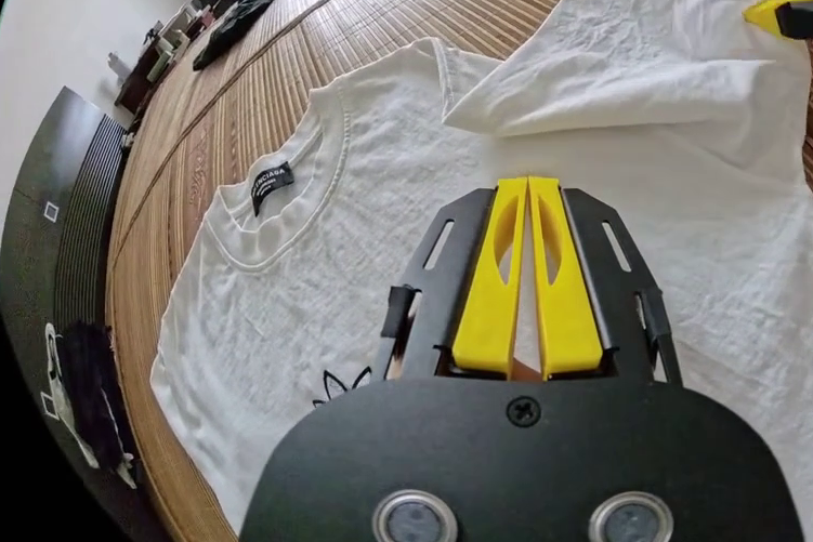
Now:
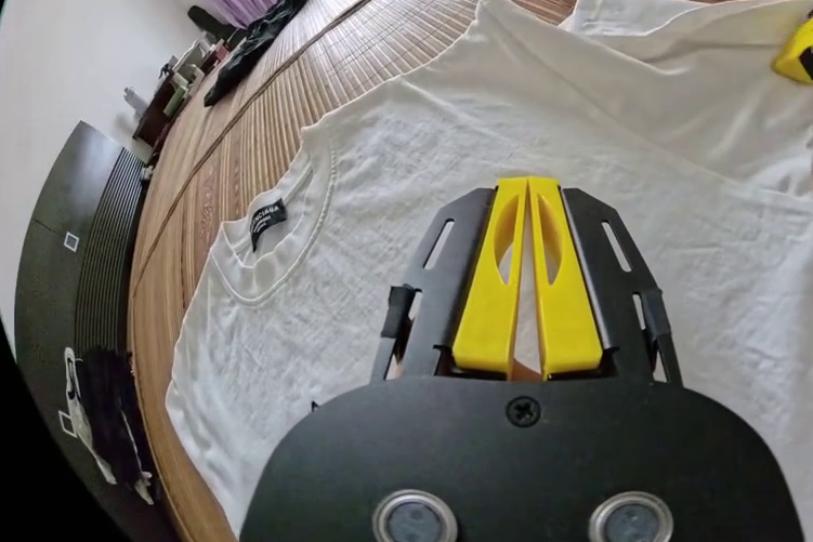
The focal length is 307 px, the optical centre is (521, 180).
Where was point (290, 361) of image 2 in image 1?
[298, 329]
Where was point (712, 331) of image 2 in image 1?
[718, 291]
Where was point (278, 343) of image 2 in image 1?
[284, 310]
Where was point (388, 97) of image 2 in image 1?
[405, 65]
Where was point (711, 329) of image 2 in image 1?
[717, 289]
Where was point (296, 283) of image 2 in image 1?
[304, 248]
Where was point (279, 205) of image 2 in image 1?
[285, 167]
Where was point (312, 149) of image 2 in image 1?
[322, 111]
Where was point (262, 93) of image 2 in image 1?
[261, 56]
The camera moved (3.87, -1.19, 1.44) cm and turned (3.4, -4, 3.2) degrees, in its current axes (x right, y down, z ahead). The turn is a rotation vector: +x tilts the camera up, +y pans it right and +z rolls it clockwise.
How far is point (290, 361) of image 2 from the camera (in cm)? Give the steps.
Match in image 1: (298, 329)
Lens distortion: too large to triangulate
Estimated depth ≈ 21.9 cm
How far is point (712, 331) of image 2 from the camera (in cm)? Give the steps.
Match in image 1: (718, 291)
Lens distortion: too large to triangulate
Estimated depth ≈ 15.2 cm
